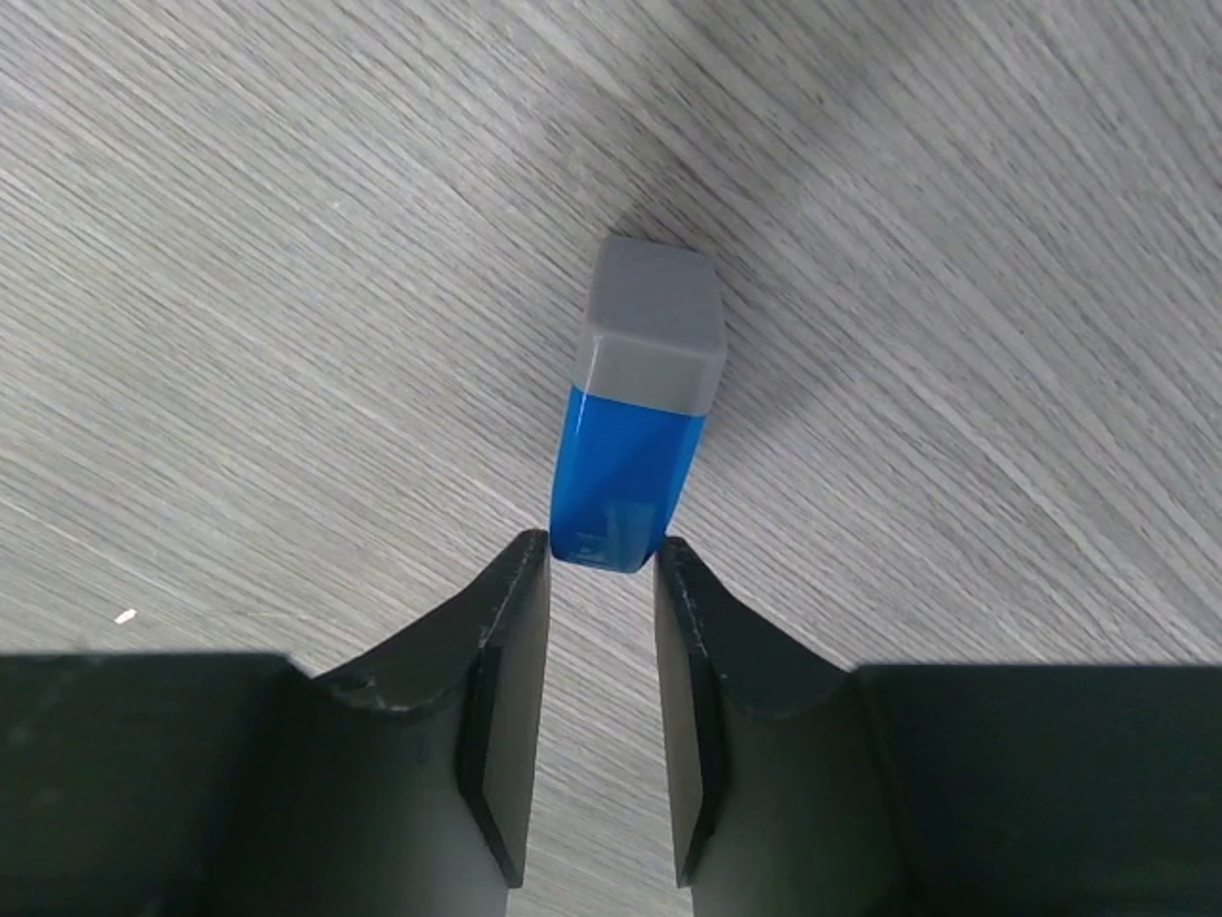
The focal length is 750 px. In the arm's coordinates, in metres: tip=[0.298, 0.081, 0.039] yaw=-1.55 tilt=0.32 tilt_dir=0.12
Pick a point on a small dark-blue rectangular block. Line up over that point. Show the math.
Small dark-blue rectangular block: at (631, 440)
Spot straight below the gripper: (605, 474)
Error right in the image ≈ 0.006 m
Error up in the image ≈ 0.036 m
Image right, in the arm's axes = (cos(yaw), sin(yaw)) = (cos(-1.55), sin(-1.55)) = (0.021, -1.000)
Image up, in the arm's axes = (-sin(yaw), cos(yaw)) = (1.000, 0.021)
Move = error right * image right + error up * image up = 0.006 * (0.021, -1.000) + 0.036 * (1.000, 0.021) = (0.036, -0.005) m
New position = tip + move = (0.298, 0.081) + (0.036, -0.005) = (0.334, 0.076) m
Length of the move = sqrt(0.036^2 + (-0.005)^2) = 0.036 m
Lined up before moving (within 0.02 m)? 0.036 >= 0.02, so no
